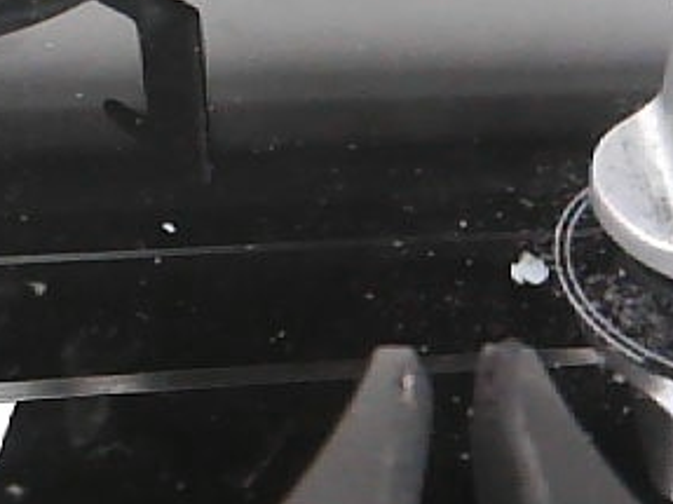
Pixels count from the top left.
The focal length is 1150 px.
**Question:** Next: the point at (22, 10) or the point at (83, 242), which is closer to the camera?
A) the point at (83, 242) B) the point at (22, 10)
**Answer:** A)

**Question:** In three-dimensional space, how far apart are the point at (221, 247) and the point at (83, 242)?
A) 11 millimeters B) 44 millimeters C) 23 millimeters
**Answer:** C)

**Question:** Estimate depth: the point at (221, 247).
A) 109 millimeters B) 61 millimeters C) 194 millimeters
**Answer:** C)

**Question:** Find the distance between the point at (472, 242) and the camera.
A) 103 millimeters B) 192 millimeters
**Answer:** B)

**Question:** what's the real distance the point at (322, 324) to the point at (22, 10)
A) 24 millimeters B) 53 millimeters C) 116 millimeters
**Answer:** C)

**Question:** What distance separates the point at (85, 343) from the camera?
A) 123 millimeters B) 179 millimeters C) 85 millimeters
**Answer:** B)

